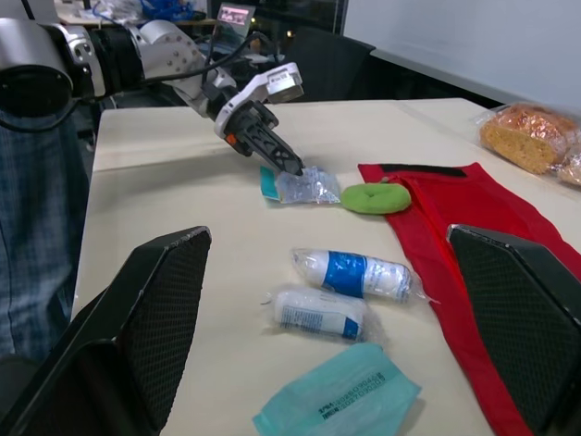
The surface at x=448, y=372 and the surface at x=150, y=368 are 24 cm apart.
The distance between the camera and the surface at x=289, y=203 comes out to 41 cm.
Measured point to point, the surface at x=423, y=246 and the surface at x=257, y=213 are 17 cm apart.
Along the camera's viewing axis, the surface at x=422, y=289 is 31 cm out.
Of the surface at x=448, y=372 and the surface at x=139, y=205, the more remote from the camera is the surface at x=139, y=205.
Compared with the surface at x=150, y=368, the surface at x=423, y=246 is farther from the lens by 29 cm.
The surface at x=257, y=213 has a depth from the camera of 40 cm.
